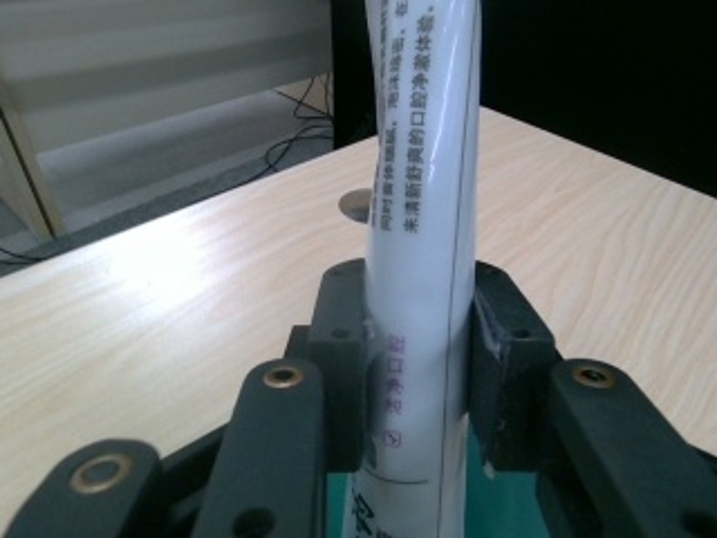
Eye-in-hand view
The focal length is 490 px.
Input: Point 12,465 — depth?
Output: around 20.7 cm
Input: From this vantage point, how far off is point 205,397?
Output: around 23.9 cm
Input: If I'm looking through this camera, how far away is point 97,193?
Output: around 156.8 cm
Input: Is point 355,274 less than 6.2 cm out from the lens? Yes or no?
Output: no
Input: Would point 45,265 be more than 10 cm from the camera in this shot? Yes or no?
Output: yes
